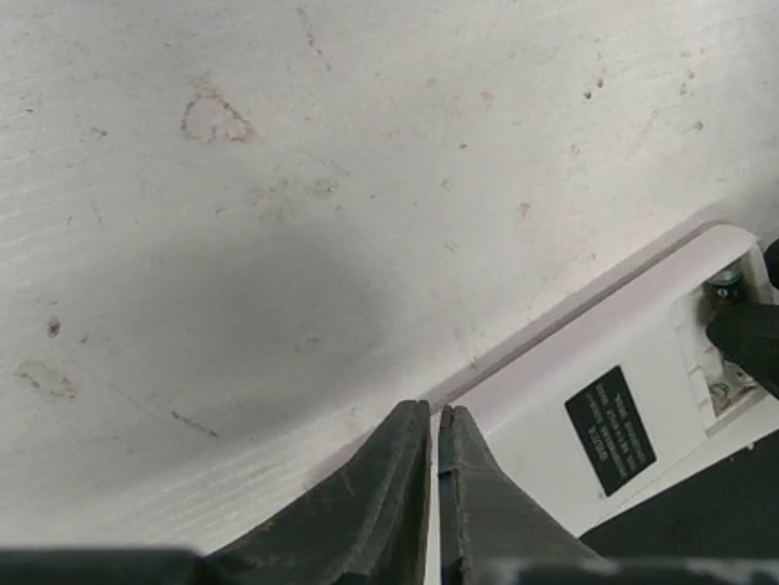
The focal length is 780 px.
(1) Are you pointing at the black label at pixel (x=602, y=408) closely enough that the miss is under 3 centimetres? Write 1 for yes and 0 for no.
Solution: 0
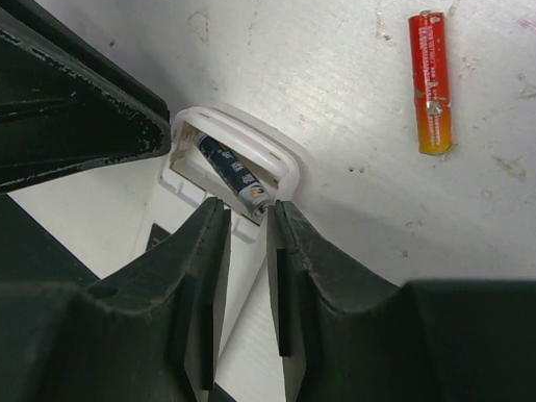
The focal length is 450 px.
(2) Are you pointing at the reddish battery at pixel (x=427, y=24) closely enough that the miss is under 4 centimetres? Write 1 for yes and 0 for no.
Solution: 0
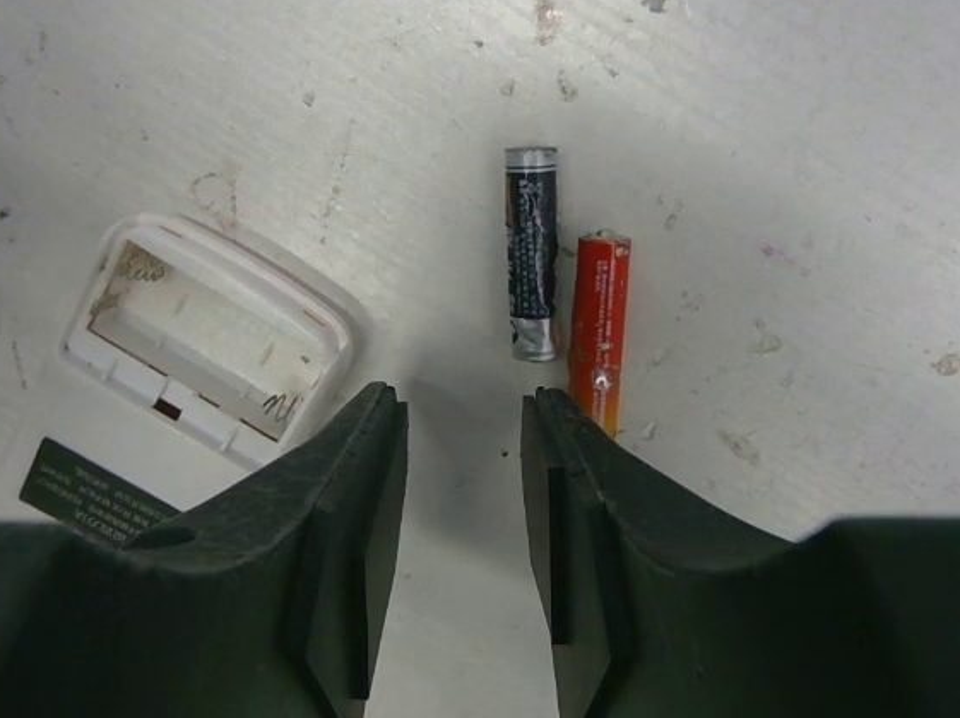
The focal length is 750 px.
(3) Are you pointing at the dark battery at pixel (x=529, y=161) closely enough that the miss is under 2.2 centimetres? Write 1 for yes and 0 for no.
Solution: 0
